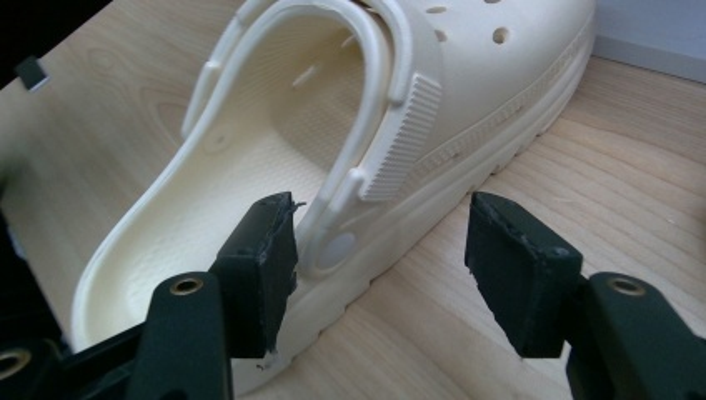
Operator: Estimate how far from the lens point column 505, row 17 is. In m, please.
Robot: Maybe 0.129 m.
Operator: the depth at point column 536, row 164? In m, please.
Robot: Point column 536, row 164 sits about 0.171 m away.
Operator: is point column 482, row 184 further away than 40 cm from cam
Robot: no
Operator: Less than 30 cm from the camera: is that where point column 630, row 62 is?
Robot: yes
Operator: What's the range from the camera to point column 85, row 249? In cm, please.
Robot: Around 21.6 cm.
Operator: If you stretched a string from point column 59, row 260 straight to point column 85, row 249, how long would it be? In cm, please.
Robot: Around 1.9 cm, point to point.
